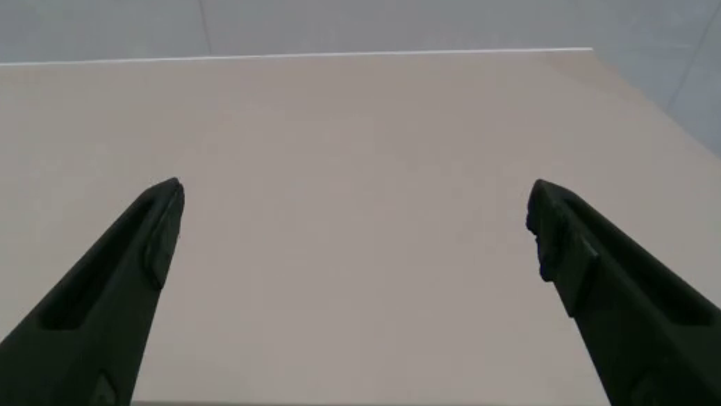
### Say the depth of the spot at pixel <382, 103>.
around 58.3 cm

### Work out how far the spot at pixel <272, 237> is from the camera's viewpoint.
around 40.5 cm

### Between the spot at pixel <231, 225> and the spot at pixel <378, 3>, which is further from where the shot was taken?
the spot at pixel <378, 3>

### What is the distance between the camera and the spot at pixel <28, 114>?
around 55.8 cm

### Tell me how far into the scene the spot at pixel <471, 98> sits, measured from the camera.
around 59.6 cm

### How far does the camera sit from the spot at pixel <224, 78>?
around 62.9 cm

### Could you tell me how far apart the spot at pixel <28, 114> and the spot at pixel <378, 3> really are?
around 49.0 cm

